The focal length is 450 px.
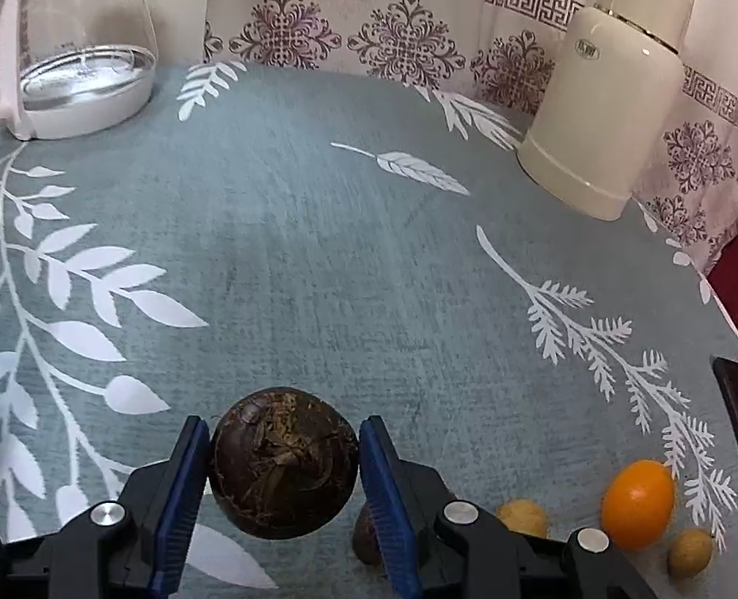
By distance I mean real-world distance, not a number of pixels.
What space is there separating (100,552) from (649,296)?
0.384 metres

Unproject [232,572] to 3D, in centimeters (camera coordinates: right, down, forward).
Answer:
(-4.4, 9.6, 13.2)

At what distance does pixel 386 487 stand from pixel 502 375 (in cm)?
15.1

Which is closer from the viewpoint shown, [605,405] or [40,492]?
[40,492]

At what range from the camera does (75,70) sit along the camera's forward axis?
30.6 centimetres

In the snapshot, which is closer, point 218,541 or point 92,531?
point 92,531

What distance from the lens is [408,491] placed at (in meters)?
0.086

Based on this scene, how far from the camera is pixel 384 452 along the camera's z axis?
101 millimetres

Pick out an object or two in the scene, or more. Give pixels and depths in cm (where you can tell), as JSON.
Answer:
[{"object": "cream flask", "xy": [609, 93], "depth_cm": 32.2}, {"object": "glass kettle", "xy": [73, 34]}, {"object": "dark brown wrinkled fruit", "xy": [282, 472], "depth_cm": 10.1}]

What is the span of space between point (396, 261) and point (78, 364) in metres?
0.180

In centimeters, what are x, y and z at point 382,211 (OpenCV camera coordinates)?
(1.0, -5.8, 29.4)

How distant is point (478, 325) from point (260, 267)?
0.403 ft

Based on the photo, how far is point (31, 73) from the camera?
0.930ft

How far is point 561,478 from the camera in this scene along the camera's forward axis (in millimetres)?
191

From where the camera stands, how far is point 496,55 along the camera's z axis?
54.7cm

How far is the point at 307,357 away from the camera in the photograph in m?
0.205

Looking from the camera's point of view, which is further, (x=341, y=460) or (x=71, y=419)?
(x=71, y=419)

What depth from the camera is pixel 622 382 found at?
0.803 ft
